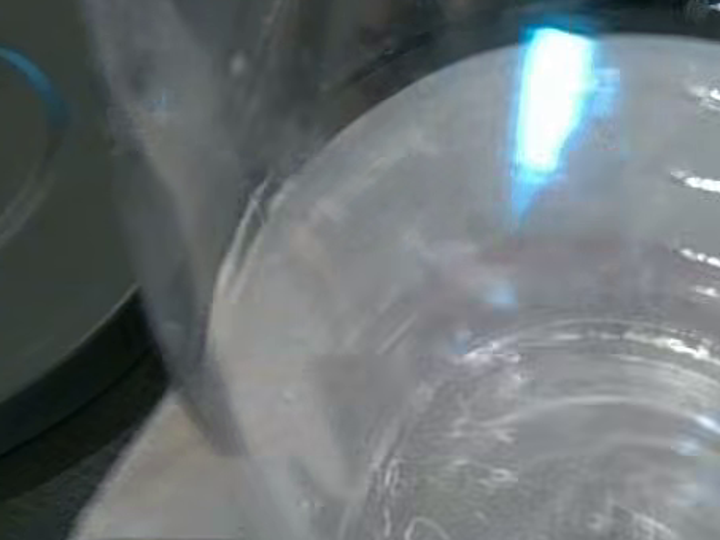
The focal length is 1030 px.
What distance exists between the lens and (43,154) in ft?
0.76

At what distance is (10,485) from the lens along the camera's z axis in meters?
0.21

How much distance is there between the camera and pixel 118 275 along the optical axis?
21.6 cm

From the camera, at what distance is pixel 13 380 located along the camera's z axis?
0.678 feet

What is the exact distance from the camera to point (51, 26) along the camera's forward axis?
0.26m

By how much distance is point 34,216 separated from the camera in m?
0.23

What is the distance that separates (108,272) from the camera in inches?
8.53
